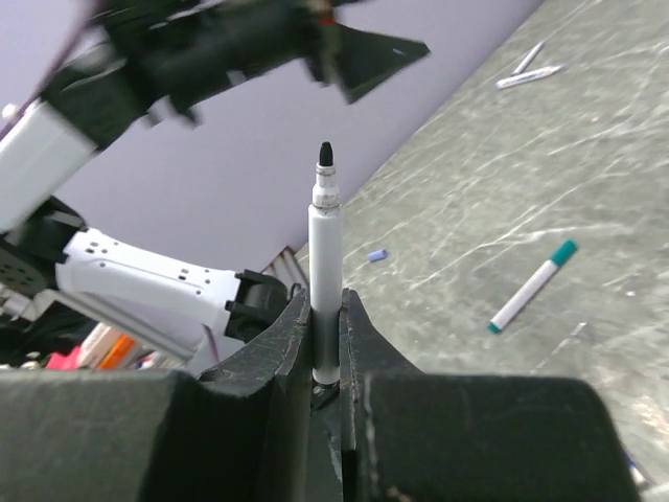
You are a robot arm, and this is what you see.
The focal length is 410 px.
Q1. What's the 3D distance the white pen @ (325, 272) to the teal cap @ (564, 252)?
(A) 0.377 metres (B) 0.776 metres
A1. (A) 0.377 metres

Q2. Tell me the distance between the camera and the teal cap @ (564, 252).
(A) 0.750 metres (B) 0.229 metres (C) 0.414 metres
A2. (C) 0.414 metres

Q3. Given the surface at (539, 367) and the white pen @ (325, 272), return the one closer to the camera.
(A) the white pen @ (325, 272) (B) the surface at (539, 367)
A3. (A) the white pen @ (325, 272)

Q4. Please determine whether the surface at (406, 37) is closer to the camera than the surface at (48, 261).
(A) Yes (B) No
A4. (B) No

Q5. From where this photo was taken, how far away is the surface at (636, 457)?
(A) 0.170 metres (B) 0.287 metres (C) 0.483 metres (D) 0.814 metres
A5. (B) 0.287 metres

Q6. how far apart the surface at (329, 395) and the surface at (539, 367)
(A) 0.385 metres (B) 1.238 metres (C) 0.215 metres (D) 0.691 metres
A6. (A) 0.385 metres

